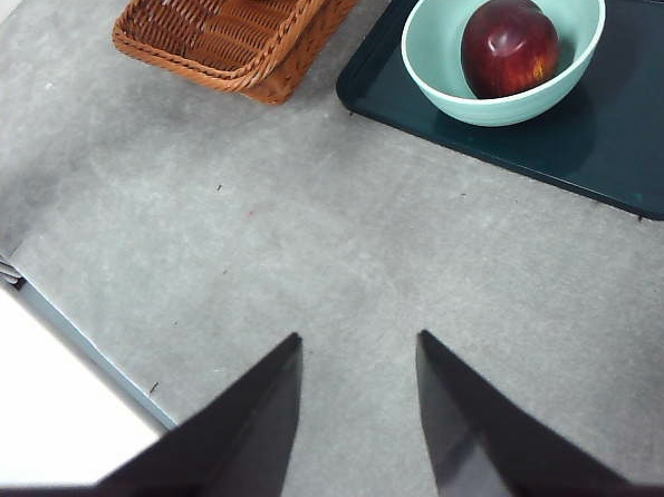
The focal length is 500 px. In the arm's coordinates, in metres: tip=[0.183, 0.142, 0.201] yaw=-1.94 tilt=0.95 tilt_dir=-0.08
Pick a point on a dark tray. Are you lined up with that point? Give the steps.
Dark tray: at (622, 143)
Spot straight below the gripper: (481, 443)
Gap right in the picture ≈ 0.106 m
Gap up in the picture ≈ 0.166 m
Picture right, in the arm's axes = (cos(yaw), sin(yaw)) = (cos(-1.94), sin(-1.94)) = (-0.361, -0.933)
Picture up, in the arm's axes = (-sin(yaw), cos(yaw)) = (0.933, -0.361)
Move = gap right × picture right + gap up × picture up = 0.106 × (-0.361, -0.933) + 0.166 × (0.933, -0.361) = (0.117, -0.159) m
Target = tip + move = (0.183, 0.142) + (0.117, -0.159) = (0.300, -0.017) m
Distance to move = √(0.117² + (-0.159)²) = 0.197 m
Lined up (within 0.02 m)? 0.197 ≥ 0.02, so no
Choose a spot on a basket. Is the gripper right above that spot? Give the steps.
Basket: at (228, 42)
Spot straight below the gripper: (481, 443)
Gap right in the picture ≈ -0.189 m
Gap up in the picture ≈ 0.352 m
Picture right, in the arm's axes = (cos(yaw), sin(yaw)) = (cos(-1.94), sin(-1.94)) = (-0.361, -0.933)
Picture up, in the arm's axes = (-sin(yaw), cos(yaw)) = (0.933, -0.361)
Move = gap right × picture right + gap up × picture up = -0.189 × (-0.361, -0.933) + 0.352 × (0.933, -0.361) = (0.397, 0.049) m
Target = tip + move = (0.183, 0.142) + (0.397, 0.049) = (0.580, 0.191) m
Distance to move = √(0.397² + 0.049²) = 0.400 m
Lined up (within 0.02 m)? 0.400 ≥ 0.02, so no
